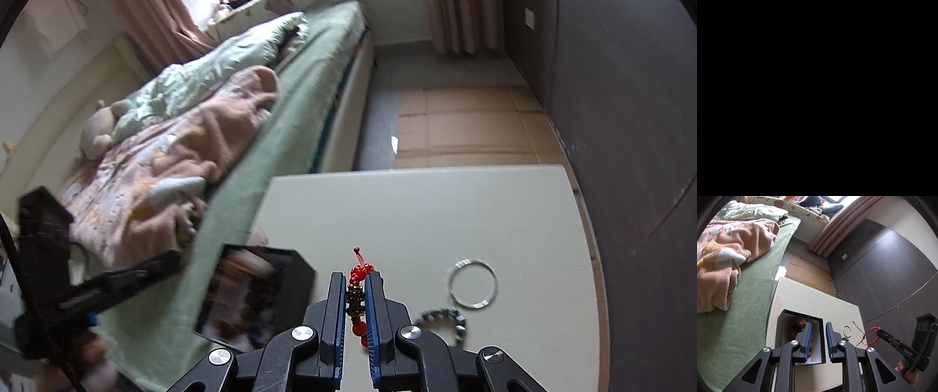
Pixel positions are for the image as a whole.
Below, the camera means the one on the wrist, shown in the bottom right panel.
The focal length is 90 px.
Query: Work out how far the spot at pixel (757,248) is from the camera's viewpoint. Answer in cm. A rough figure will do. Don't use digits.
Result: Twenty-five centimetres.
Query: From the camera's point of view, which is nearer: the green sheet located at (754,292) or the dark wall located at (885,280)?
Result: The green sheet.
Query: how far away is the dark wall located at (885,280) from the spot at pixel (772,315)
Answer in cm. A rough figure will do. Don't use digits.
Result: Ninety-one centimetres.
Query: What's the distance from my viewpoint to the black box located at (817,339)? Answer in cm. A rough figure will do. Don't use digits.
Result: Twenty-two centimetres.
Query: Is the cream table located at (817,300) further away from the camera than the spot at pixel (772,315)? (Y/N)
Result: Y.
